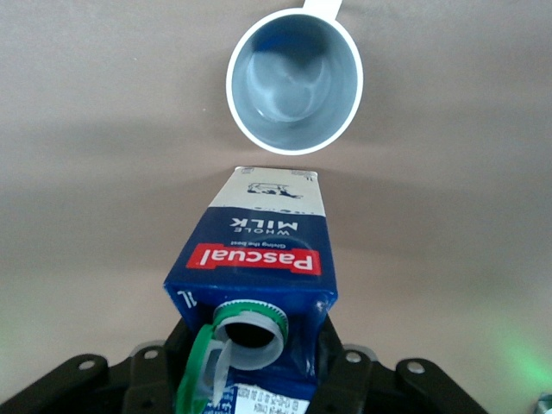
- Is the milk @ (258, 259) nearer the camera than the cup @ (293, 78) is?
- yes
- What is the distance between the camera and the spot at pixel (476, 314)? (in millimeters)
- 391 millimeters
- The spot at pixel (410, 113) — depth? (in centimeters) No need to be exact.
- 30 centimeters
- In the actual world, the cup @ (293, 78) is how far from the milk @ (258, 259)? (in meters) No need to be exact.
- 0.19 meters
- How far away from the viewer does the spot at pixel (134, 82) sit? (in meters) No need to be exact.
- 0.29 meters
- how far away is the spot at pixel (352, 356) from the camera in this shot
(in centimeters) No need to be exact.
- 11 centimeters
